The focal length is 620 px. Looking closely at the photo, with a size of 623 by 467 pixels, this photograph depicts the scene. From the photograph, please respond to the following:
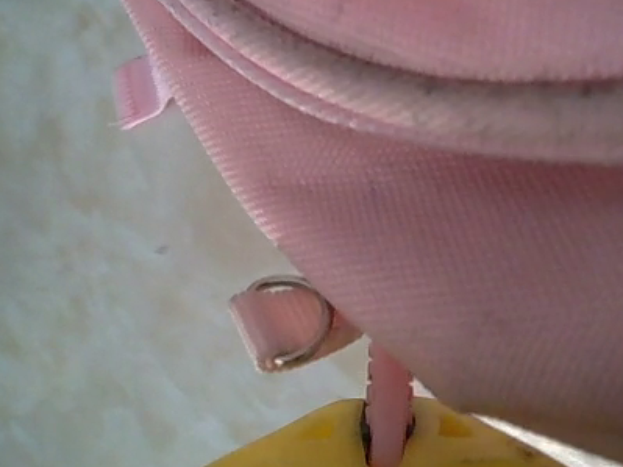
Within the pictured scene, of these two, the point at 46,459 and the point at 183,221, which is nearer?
the point at 183,221

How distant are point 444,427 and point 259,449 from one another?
24 mm

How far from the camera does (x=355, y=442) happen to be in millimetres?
78

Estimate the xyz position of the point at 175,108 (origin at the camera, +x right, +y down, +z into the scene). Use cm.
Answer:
(-5.2, -4.9, 24.3)

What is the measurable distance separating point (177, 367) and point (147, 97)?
0.108m

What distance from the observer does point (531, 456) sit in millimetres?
71

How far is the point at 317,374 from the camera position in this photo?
0.684 ft

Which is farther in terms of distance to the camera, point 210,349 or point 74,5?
point 74,5

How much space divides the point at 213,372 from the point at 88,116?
127mm

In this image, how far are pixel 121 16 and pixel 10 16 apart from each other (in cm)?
8.9

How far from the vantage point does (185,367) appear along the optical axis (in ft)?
0.820

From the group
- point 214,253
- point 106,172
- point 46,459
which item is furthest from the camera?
point 46,459

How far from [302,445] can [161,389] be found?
194 millimetres

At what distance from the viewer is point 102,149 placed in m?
0.275

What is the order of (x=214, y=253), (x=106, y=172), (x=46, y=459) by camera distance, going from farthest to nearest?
(x=46, y=459) → (x=106, y=172) → (x=214, y=253)

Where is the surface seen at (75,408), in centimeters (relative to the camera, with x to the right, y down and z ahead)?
(-10.7, 8.0, 29.8)

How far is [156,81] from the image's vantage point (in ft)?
0.807

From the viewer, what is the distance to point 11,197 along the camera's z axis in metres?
0.323

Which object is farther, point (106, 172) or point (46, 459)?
point (46, 459)

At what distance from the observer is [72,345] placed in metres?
0.297

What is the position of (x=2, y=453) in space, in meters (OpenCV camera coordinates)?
(-0.159, 0.114, 0.342)

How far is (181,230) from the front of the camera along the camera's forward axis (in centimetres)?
24.6

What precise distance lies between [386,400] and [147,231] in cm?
19.5
